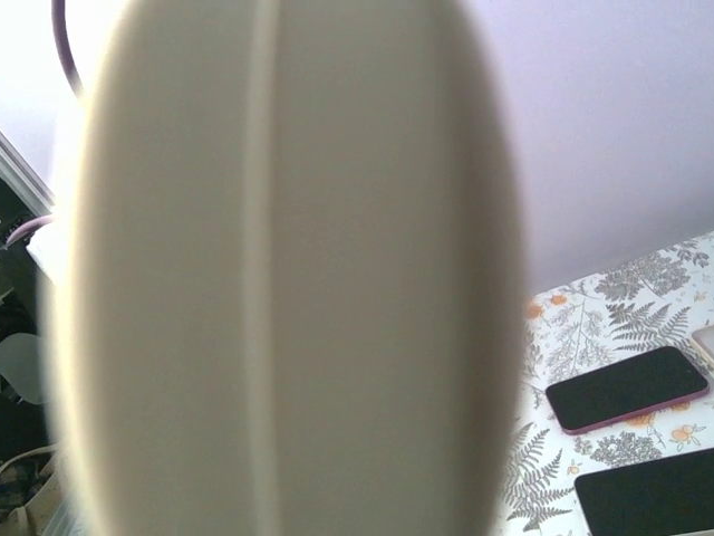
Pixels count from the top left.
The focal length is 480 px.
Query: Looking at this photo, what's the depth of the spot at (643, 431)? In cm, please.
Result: Maybe 51 centimeters.
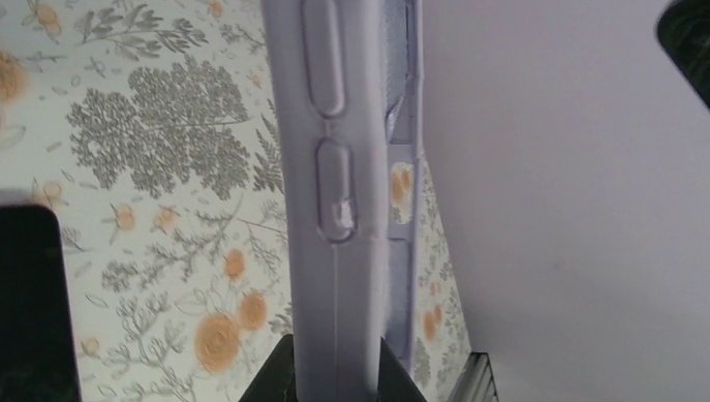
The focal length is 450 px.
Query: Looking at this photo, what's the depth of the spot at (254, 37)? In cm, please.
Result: Maybe 39 centimeters.
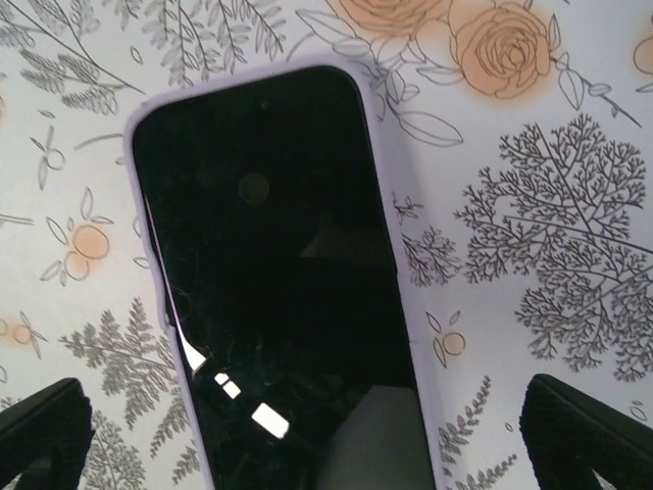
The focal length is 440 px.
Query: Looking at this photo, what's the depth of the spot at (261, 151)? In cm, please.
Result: Maybe 13 centimeters.
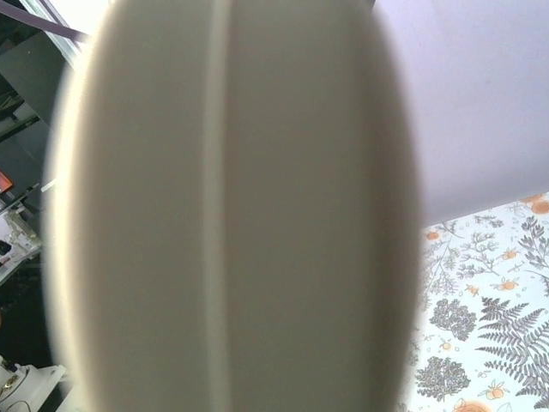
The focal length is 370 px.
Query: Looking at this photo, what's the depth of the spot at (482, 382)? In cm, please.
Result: Maybe 43 centimeters.
